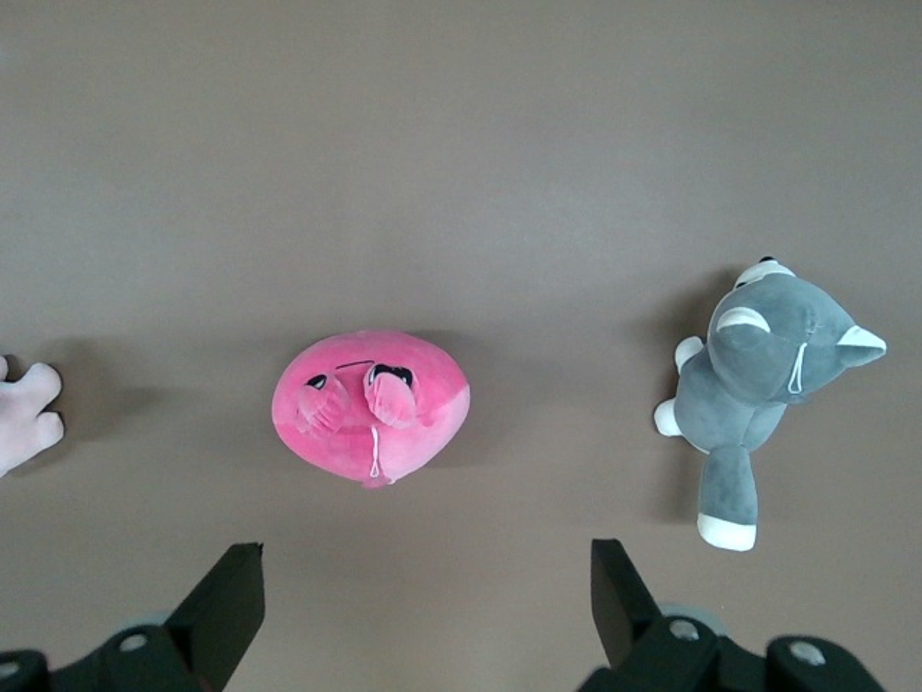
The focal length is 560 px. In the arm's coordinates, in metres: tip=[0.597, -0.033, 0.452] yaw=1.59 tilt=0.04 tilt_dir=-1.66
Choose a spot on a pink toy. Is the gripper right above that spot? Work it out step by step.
Pink toy: pixel (370, 408)
Spot straight below the gripper: (465, 355)
Error right in the image ≈ -0.070 m
Error up in the image ≈ -0.018 m
Image right, in the arm's axes = (cos(yaw), sin(yaw)) = (cos(1.59), sin(1.59)) = (-0.019, 1.000)
Image up, in the arm's axes = (-sin(yaw), cos(yaw)) = (-1.000, -0.019)
Move = error right × image right + error up × image up = -0.070 × (-0.019, 1.000) + (-0.018) × (-1.000, -0.019) = (0.019, -0.070) m
Target = tip + move = (0.597, -0.033) + (0.019, -0.070) = (0.616, -0.103) m
Distance to move = √(0.019² + (-0.070)²) = 0.073 m
Lined up (within 0.02 m)? 0.073 ≥ 0.02, so no
